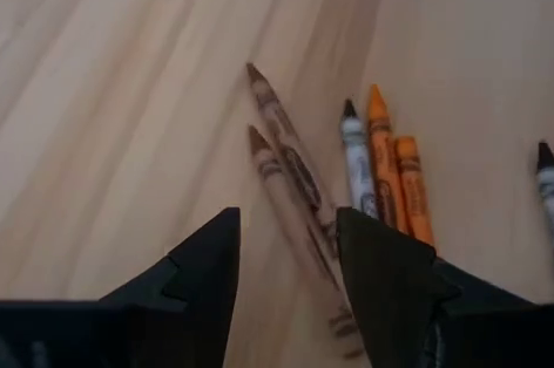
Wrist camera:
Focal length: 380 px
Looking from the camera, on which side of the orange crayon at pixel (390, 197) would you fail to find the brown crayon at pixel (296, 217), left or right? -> Right.
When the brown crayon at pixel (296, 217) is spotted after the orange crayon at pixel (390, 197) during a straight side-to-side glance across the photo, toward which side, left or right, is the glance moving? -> Left.
